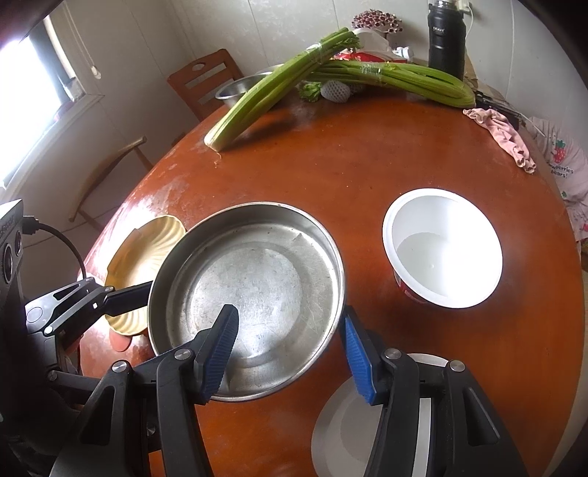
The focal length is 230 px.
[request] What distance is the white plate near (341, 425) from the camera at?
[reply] 131 mm
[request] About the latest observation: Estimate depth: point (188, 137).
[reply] 452 mm
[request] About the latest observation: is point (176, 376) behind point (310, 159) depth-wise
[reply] nope
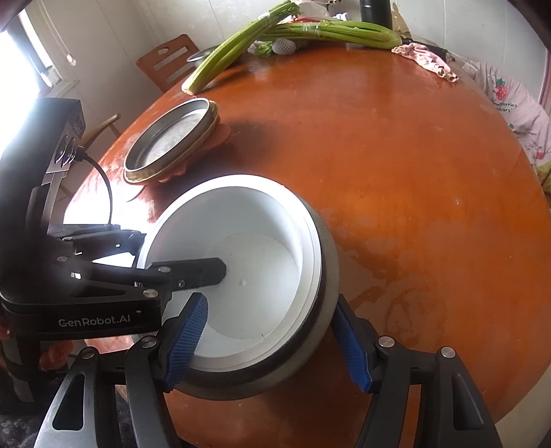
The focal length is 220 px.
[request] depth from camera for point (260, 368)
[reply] 85 mm
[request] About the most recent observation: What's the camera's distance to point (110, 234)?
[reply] 135 mm
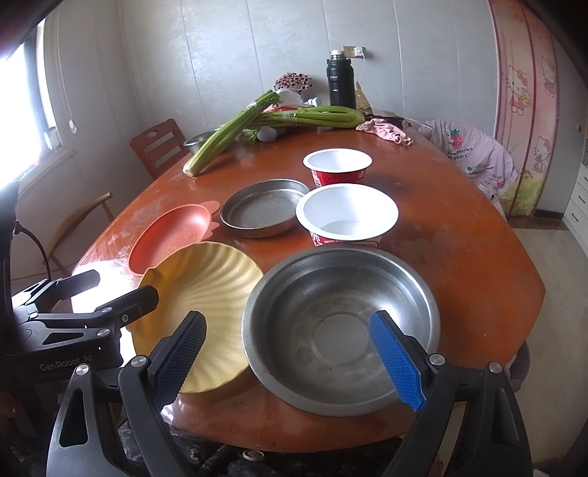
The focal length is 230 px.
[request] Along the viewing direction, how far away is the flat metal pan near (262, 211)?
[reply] 345 mm
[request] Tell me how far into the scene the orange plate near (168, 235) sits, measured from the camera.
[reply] 331 mm
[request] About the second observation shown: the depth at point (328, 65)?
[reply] 378 mm
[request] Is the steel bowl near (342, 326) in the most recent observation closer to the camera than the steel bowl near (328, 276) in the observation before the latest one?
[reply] nope
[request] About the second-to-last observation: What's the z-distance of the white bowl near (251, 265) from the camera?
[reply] 147 mm
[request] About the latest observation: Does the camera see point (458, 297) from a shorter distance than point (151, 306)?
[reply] nope
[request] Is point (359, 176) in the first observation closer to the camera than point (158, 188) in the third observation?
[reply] yep
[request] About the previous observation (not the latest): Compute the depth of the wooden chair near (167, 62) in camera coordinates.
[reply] 891 mm
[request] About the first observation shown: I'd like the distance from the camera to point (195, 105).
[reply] 833 mm
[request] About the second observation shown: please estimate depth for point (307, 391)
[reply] 114 mm
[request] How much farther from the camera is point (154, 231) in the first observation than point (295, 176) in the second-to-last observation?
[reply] 41 mm
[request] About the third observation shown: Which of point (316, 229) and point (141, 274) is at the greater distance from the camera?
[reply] point (141, 274)
